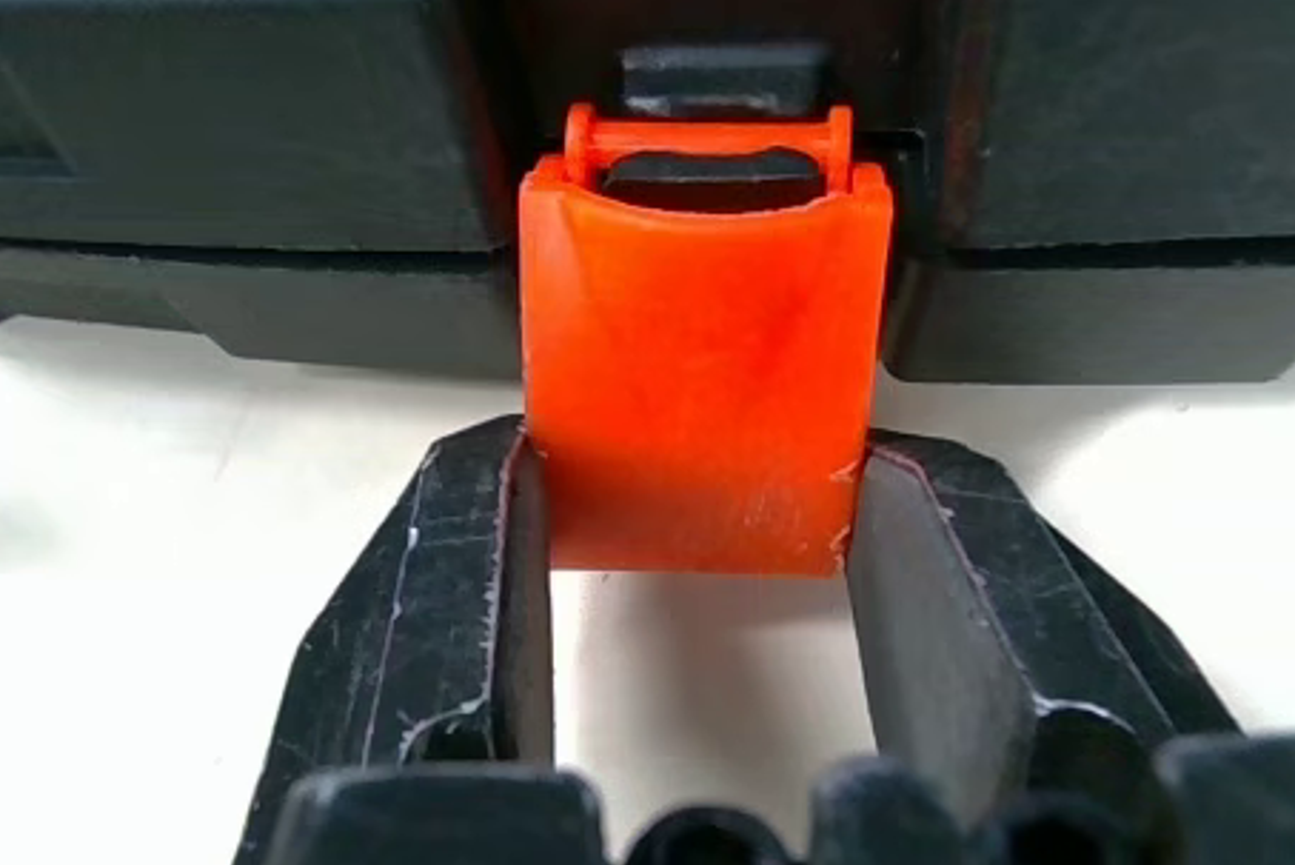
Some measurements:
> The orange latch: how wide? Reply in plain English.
1.1 inches, roughly.
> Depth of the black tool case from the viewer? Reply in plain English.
3.0 inches.
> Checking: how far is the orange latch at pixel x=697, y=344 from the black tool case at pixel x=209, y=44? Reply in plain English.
Close to 1.6 inches.
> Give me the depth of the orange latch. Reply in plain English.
Its depth is about 3.6 inches.
